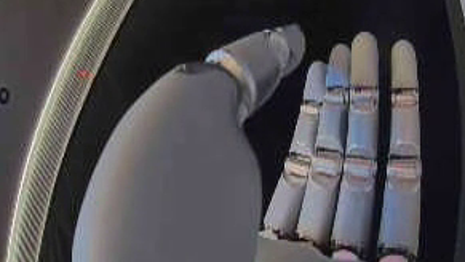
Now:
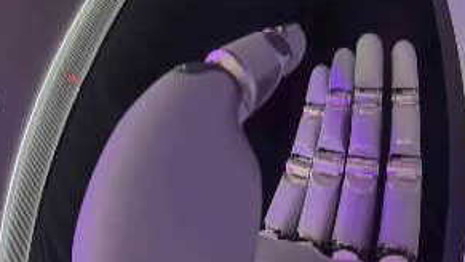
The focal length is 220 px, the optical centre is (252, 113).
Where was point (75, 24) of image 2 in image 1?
[86, 21]
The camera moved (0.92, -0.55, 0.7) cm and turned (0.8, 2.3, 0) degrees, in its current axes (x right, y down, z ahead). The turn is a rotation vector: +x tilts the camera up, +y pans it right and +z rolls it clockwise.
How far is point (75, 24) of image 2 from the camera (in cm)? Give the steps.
Match in image 1: (86, 21)
Lens distortion: too large to triangulate
Estimated depth ~ 121.0 cm
